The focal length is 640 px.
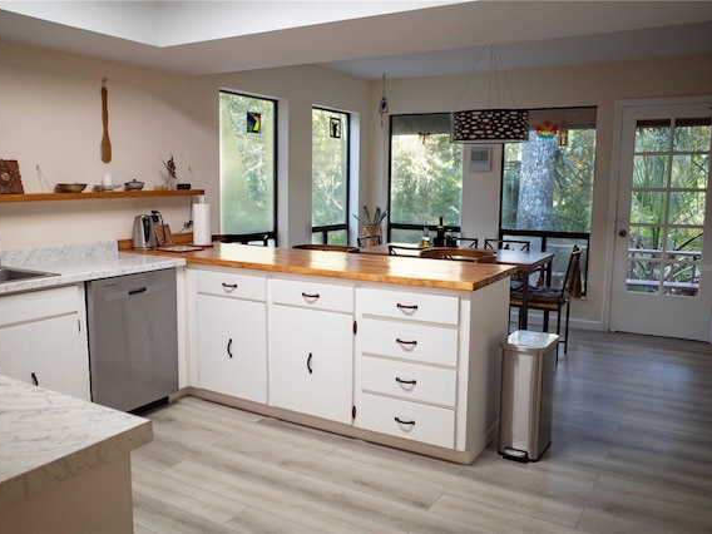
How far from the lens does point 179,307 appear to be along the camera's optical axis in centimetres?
380

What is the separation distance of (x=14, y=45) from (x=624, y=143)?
4955 millimetres

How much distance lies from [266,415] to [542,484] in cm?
154

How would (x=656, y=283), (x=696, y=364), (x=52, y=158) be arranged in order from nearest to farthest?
(x=52, y=158) → (x=696, y=364) → (x=656, y=283)

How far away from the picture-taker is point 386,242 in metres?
7.25

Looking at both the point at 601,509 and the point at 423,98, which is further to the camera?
the point at 423,98

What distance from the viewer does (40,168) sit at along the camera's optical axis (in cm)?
362

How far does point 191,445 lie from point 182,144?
7.49 ft

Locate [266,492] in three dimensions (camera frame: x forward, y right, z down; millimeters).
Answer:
(2770, -387, 970)

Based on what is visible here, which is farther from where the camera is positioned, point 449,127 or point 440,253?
point 449,127

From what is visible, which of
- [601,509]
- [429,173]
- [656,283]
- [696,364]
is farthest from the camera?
[429,173]

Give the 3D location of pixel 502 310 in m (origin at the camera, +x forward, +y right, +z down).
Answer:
(3.36, 0.76, 0.22)

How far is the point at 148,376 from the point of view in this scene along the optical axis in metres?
3.60

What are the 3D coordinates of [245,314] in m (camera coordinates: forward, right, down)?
(3.61, -0.63, 0.26)

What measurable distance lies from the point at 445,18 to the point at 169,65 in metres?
2.03

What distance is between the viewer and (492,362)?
128 inches

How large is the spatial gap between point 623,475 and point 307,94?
4.30 metres

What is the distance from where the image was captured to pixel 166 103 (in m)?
4.42

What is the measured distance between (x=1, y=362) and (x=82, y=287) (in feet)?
1.70

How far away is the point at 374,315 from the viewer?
318 centimetres

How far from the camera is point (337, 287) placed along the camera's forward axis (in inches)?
129

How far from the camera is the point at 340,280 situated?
10.7ft

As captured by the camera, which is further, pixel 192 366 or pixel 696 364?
pixel 696 364
